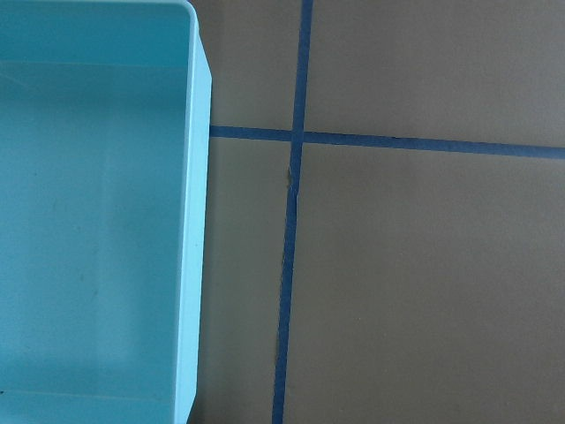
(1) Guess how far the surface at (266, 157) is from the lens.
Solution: approx. 37.6 cm
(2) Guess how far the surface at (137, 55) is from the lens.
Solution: approx. 35.7 cm
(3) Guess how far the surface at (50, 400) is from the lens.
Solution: approx. 36.6 cm
